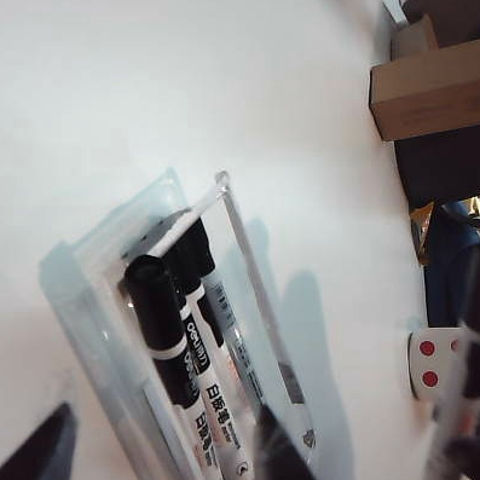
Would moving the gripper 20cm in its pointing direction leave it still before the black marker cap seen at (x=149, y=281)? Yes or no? No
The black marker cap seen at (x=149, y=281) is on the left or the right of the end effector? Left
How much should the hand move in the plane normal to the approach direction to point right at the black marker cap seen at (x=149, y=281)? 1.4cm left, 2.9cm down
